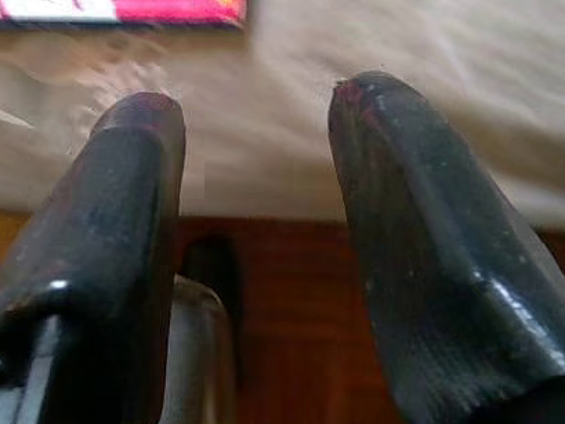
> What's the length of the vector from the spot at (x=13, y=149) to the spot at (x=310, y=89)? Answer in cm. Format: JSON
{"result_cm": 14.2}
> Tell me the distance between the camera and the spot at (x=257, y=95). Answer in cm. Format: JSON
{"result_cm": 23.8}
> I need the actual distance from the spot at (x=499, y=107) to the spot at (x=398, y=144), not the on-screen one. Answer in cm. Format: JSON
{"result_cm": 18.6}
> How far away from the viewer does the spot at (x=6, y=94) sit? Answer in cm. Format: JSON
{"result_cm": 23.7}
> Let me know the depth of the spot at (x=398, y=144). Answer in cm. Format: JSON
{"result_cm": 7.0}
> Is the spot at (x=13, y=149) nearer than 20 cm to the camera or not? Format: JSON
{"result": false}
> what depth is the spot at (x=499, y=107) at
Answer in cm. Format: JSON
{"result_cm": 23.6}
